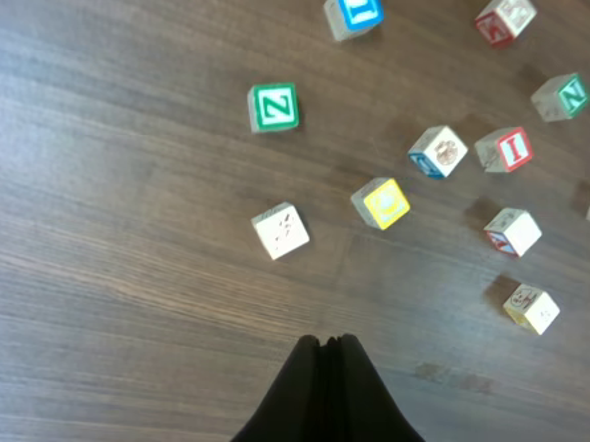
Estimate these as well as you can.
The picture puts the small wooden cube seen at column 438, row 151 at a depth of 13 inches.
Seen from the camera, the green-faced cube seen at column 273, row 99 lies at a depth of 12 inches.
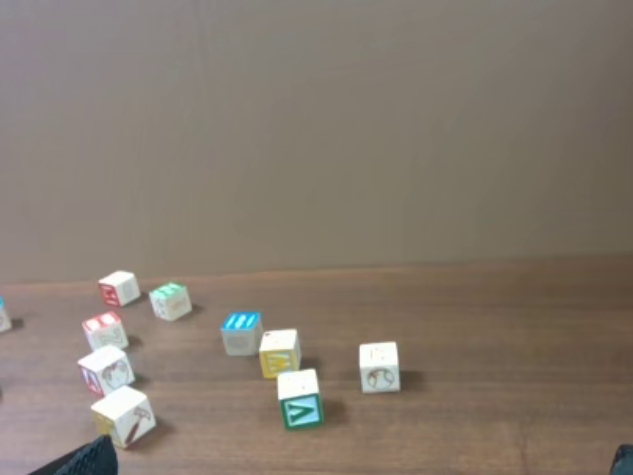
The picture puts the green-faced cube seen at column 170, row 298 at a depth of 22 inches.
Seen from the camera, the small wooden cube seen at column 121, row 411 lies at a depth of 15 inches.
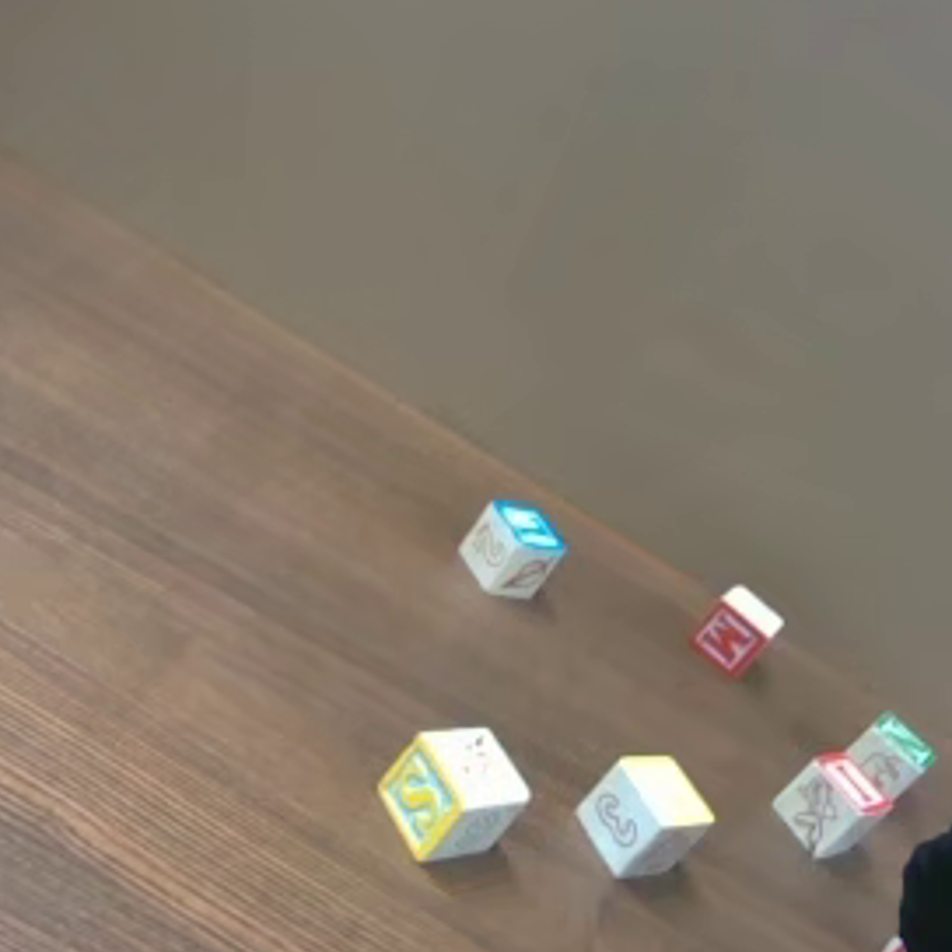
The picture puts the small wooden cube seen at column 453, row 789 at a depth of 13 inches.
